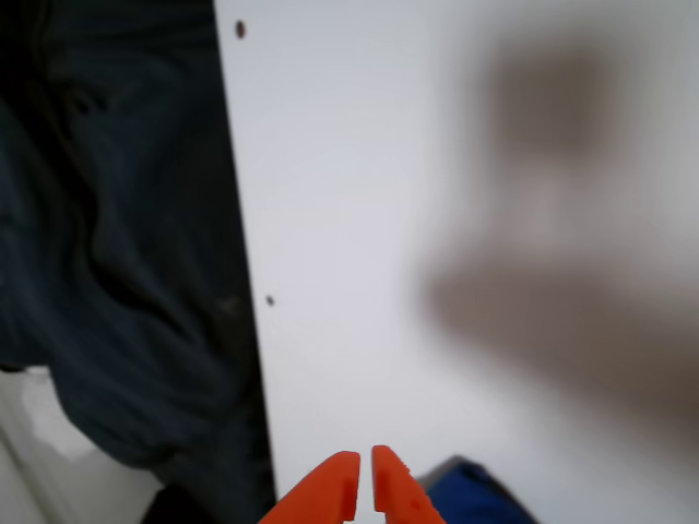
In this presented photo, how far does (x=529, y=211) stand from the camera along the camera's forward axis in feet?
0.482

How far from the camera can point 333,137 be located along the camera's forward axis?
0.193m

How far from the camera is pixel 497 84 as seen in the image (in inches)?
5.49

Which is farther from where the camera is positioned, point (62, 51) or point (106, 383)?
point (106, 383)

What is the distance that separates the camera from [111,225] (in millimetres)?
381

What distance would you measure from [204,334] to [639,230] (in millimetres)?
407

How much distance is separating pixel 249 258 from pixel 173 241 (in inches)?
5.56

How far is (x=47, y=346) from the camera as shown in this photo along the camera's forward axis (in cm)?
55.0

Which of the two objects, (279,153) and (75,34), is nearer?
(279,153)

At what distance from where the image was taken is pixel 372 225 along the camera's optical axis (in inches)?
7.74

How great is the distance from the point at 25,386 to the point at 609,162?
125.3 centimetres

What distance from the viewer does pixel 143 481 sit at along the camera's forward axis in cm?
91.5

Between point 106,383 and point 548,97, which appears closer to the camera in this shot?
point 548,97

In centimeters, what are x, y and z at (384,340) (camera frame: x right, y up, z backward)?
(2.2, -4.2, -22.0)

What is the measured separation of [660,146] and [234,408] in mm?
552

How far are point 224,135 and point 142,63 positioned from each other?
0.266 feet

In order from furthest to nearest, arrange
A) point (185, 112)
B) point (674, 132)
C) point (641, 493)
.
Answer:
point (185, 112), point (641, 493), point (674, 132)

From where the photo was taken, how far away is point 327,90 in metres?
0.186

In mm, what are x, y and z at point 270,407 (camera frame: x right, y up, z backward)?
(-69, -125, -339)

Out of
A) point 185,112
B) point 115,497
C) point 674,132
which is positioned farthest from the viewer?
point 115,497

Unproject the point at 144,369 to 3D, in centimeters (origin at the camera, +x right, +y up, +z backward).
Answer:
(-25.1, -12.6, -47.1)

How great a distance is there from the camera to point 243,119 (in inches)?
9.10

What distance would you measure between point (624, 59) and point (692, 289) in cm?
7.7
